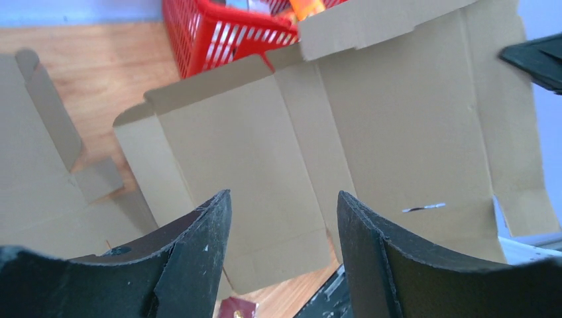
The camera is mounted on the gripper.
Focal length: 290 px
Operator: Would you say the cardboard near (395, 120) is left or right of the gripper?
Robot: Right.
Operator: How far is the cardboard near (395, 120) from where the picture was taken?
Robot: About 37.2 cm.
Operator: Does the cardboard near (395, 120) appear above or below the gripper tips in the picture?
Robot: Above.
